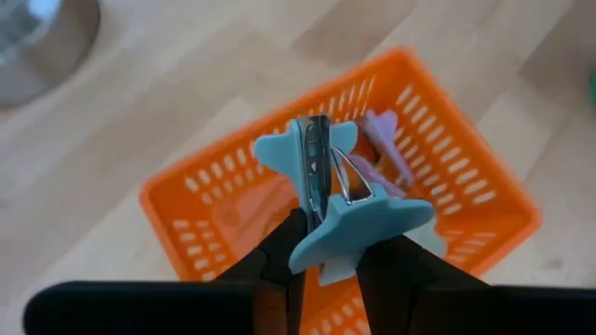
the surface at column 360, row 148-the surface at column 197, row 171 closer to camera ... surface at column 197, row 171
the surface at column 39, row 71-the surface at column 394, row 311 closer to camera ... surface at column 394, row 311
the surface at column 194, row 152 depth (from camera) (centimetres) ... 19.5
point-to-point distance the surface at column 394, row 311–the surface at column 194, row 152 (centimetres) ... 16.3
the surface at column 57, row 70 camera range (centimetres) ... 19.4
